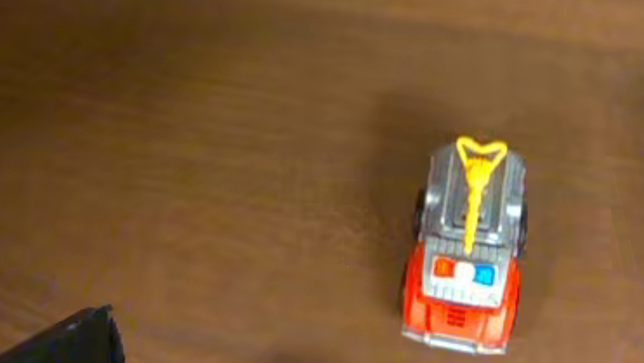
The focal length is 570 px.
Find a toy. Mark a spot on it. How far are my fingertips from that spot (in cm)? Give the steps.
Where the fingertips would meet: at (384, 336), depth ≈ 9.5 cm
Toy: at (471, 211), depth ≈ 26.9 cm
Forward = object depth − fingertip depth = 26.9 − 9.5 = 17.4 cm
Right of the fingertips ≈ 4.0 cm
Down from the fingertips ≈ 0.2 cm
Total distance = √(forward² + right² + down²) = √(17.4² + 4.0² + 0.2²) = 17.9 cm
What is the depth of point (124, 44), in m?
0.417
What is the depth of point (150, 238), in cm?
35.7
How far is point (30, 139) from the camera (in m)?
0.392
